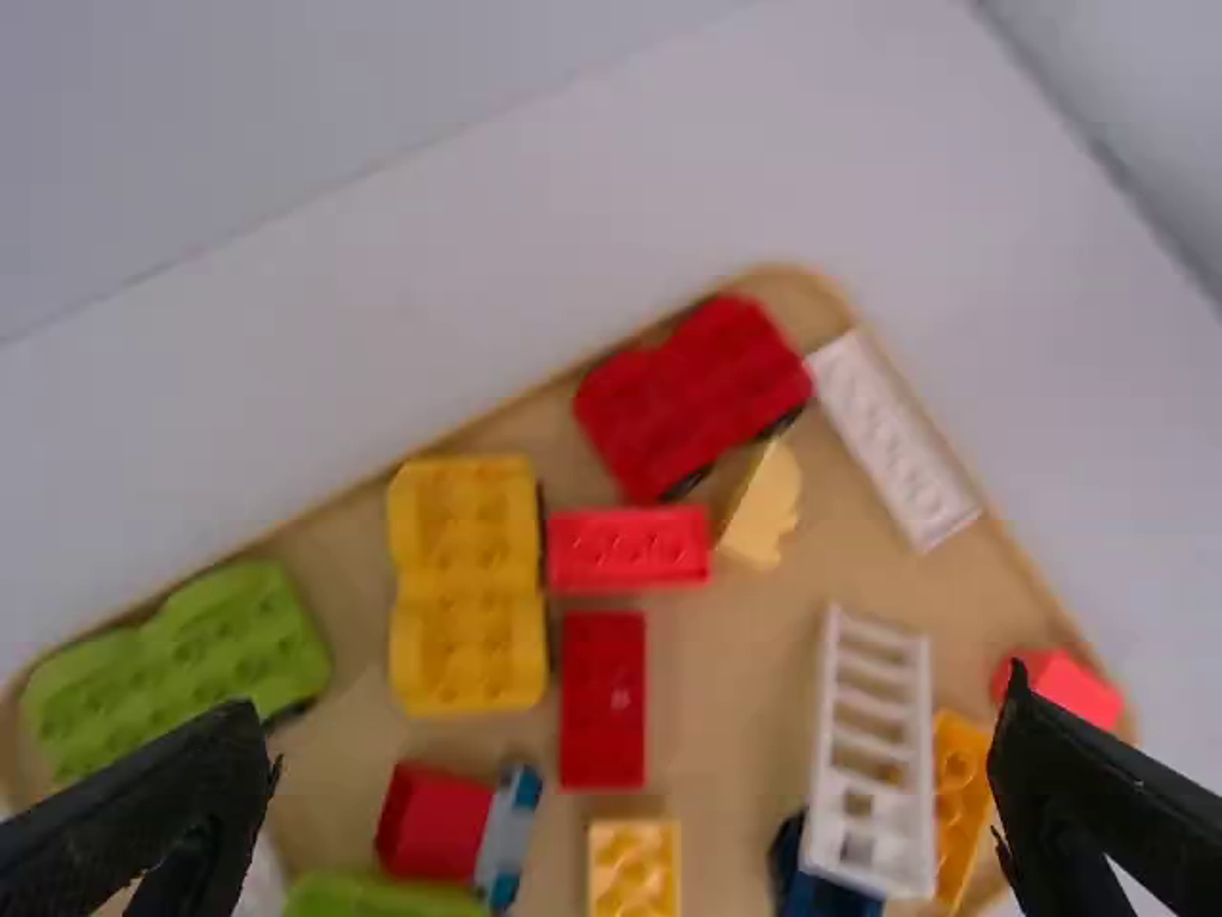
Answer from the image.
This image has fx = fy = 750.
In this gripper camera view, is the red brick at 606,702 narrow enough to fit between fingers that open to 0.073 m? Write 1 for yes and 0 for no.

1

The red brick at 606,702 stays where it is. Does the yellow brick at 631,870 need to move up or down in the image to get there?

up

